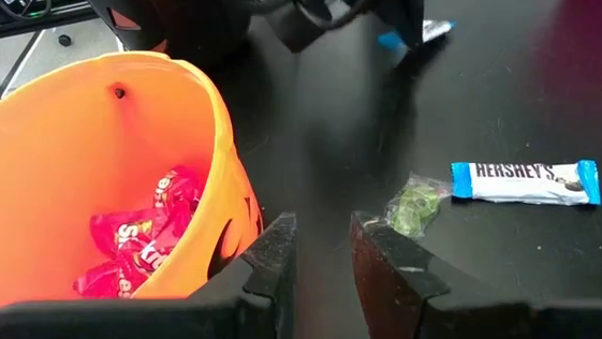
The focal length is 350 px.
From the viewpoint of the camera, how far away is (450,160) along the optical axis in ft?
0.922

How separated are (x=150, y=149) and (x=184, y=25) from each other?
0.143 m

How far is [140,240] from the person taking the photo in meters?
0.240

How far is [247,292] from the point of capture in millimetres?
60

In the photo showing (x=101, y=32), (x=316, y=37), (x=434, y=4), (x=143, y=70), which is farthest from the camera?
(x=101, y=32)

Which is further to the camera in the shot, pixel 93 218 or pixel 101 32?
pixel 101 32

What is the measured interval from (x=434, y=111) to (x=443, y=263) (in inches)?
10.40

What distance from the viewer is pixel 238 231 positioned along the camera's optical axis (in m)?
0.182

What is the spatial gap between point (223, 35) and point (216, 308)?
0.374 m

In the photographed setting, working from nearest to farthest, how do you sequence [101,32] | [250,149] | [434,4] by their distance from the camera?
1. [250,149]
2. [434,4]
3. [101,32]

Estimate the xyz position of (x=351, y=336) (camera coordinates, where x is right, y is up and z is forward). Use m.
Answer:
(0.032, -0.106, 0.222)

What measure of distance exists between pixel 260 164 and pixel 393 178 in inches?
4.52

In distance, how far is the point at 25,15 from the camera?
530mm

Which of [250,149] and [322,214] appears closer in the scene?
[322,214]

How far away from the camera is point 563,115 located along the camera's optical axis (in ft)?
0.942

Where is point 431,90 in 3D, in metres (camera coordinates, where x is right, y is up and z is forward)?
(0.120, 0.073, 0.326)

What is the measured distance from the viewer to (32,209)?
0.227 m

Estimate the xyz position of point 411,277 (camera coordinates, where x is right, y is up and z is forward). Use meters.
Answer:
(0.021, -0.021, 0.067)

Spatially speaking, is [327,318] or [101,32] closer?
[327,318]

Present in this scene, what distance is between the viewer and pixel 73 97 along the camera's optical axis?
222mm

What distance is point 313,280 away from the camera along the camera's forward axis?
246mm

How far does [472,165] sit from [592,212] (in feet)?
0.261

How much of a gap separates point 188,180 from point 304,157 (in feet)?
0.334
